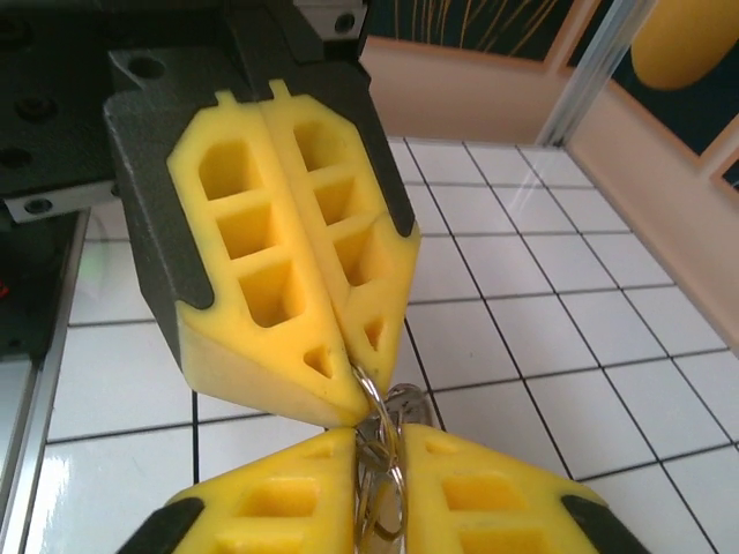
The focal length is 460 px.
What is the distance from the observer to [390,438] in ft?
0.279

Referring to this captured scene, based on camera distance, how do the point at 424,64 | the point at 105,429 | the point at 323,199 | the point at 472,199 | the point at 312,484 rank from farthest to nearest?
the point at 424,64 → the point at 472,199 → the point at 105,429 → the point at 323,199 → the point at 312,484

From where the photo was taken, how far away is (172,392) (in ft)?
1.179

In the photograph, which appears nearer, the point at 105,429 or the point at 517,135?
the point at 105,429

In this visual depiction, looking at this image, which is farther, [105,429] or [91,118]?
[105,429]

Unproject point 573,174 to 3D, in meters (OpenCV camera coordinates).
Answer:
(0.330, -0.173, 0.732)

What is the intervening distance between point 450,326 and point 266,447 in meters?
0.218

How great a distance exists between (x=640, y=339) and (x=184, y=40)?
1.848 feet

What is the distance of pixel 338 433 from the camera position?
8.5 centimetres

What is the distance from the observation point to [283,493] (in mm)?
72

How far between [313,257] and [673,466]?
476 millimetres

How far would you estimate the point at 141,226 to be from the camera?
78 millimetres

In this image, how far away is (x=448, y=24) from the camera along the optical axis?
2.124ft

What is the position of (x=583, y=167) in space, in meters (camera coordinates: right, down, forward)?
(0.360, -0.191, 0.762)

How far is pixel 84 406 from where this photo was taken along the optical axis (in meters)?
0.338

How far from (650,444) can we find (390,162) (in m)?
0.458

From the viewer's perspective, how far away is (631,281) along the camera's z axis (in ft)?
1.920

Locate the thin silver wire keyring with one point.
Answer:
(385, 491)
